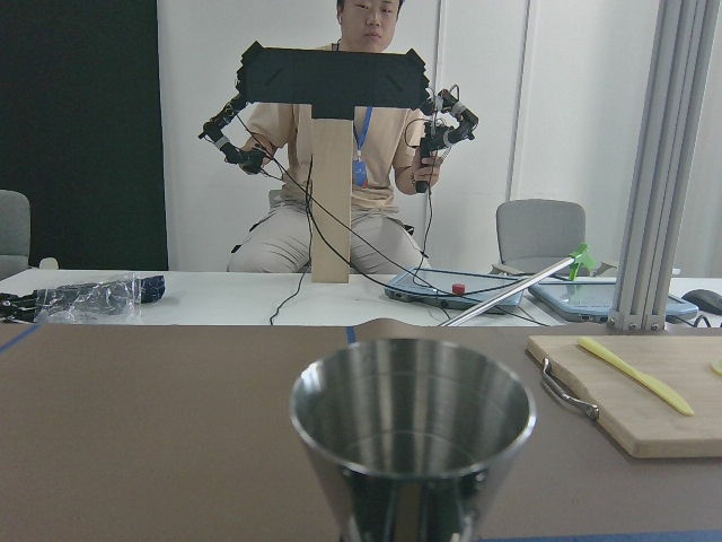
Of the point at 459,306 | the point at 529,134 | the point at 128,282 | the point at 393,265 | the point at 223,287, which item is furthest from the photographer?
the point at 529,134

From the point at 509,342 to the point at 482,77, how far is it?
2136 mm

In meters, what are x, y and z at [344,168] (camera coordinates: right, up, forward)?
(-0.040, 0.251, 1.250)

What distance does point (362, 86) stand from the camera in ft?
3.950

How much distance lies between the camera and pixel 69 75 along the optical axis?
2223mm

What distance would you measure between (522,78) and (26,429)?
2.564 m

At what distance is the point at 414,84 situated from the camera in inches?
47.70

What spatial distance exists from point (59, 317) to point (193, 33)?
1.866 metres

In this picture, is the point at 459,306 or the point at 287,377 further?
the point at 459,306

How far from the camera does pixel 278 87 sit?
1.194 metres

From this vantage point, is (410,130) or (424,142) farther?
(410,130)

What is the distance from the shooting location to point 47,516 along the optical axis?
0.339 meters

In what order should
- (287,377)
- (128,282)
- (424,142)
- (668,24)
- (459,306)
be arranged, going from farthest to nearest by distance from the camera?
(424,142), (459,306), (128,282), (668,24), (287,377)

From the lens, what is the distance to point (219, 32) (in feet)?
7.647

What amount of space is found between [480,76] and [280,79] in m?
1.585

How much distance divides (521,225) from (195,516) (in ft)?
6.803

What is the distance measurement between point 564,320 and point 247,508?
2.909 feet

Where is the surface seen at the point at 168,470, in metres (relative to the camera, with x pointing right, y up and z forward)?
(-0.144, -0.146, 0.391)

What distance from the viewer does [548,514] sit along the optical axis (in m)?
0.358

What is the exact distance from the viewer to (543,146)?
2616 millimetres

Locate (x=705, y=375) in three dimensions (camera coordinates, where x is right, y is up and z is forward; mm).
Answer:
(361, -106, 548)

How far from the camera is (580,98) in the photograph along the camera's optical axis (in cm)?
258.1

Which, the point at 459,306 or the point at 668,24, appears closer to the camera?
the point at 668,24
